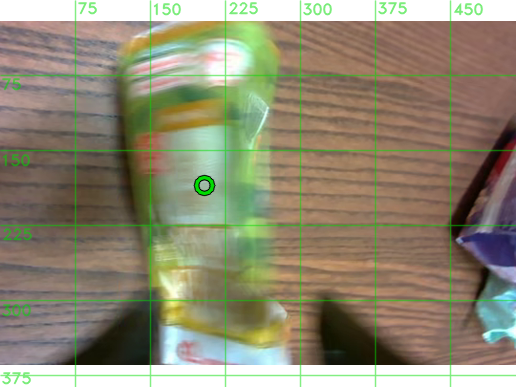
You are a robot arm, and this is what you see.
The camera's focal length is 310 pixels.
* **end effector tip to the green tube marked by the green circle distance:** 41 mm
